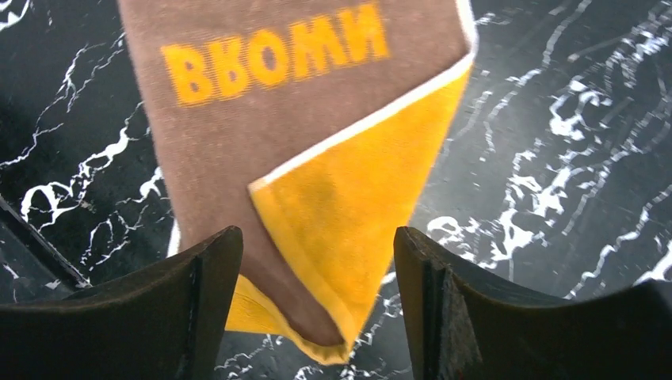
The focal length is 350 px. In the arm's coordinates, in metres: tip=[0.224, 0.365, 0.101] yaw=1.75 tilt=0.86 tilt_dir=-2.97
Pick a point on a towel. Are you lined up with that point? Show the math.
Towel: pixel (302, 90)
Where the gripper would land, going straight down: (320, 217)
Offset right in the image ~ -0.011 m
Offset up in the image ~ 0.084 m
Image right, in the arm's axes = (cos(yaw), sin(yaw)) = (cos(1.75), sin(1.75)) = (-0.178, 0.984)
Image up, in the arm's axes = (-sin(yaw), cos(yaw)) = (-0.984, -0.178)
Move = offset right * image right + offset up * image up = -0.011 * (-0.178, 0.984) + 0.084 * (-0.984, -0.178) = (-0.081, -0.026) m
Goal = tip + move = (0.224, 0.365) + (-0.081, -0.026) = (0.143, 0.339) m
Distance to move = sqrt((-0.081)**2 + (-0.026)**2) = 0.085 m
Lined up (within 0.02 m)? 0.085 >= 0.02, so no
